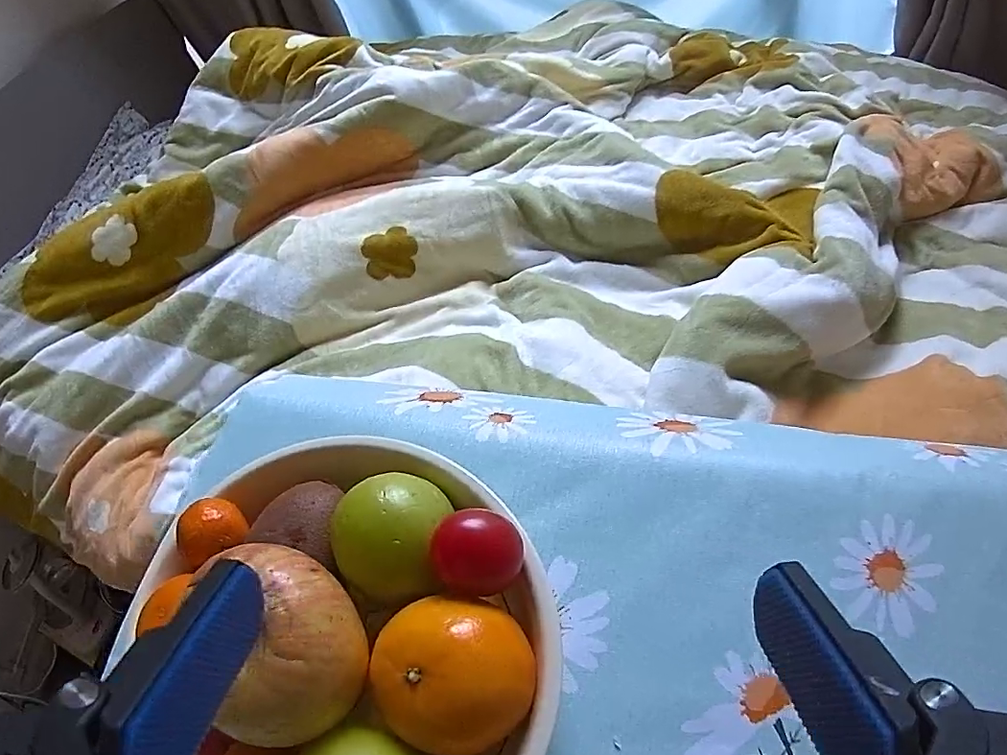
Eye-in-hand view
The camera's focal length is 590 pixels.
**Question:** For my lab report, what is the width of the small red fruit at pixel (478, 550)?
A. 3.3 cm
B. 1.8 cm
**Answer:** A

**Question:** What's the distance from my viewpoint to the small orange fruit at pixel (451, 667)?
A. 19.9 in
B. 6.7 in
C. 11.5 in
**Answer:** B

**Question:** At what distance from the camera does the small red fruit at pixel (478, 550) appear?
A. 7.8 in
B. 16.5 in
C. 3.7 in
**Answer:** A

